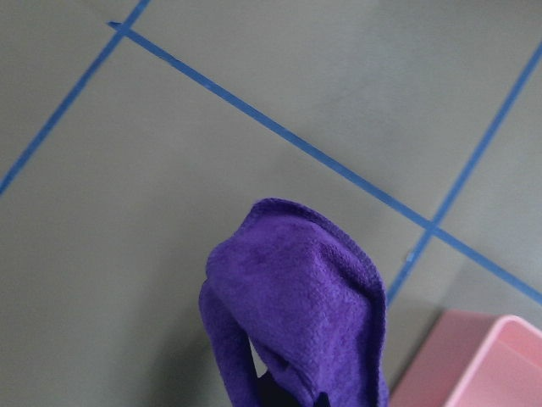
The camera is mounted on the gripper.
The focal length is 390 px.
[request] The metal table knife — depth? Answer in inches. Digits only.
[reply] No metal table knife visible
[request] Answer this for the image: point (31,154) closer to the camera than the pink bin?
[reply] Nope
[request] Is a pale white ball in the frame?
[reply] Nope
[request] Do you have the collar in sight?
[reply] Nope
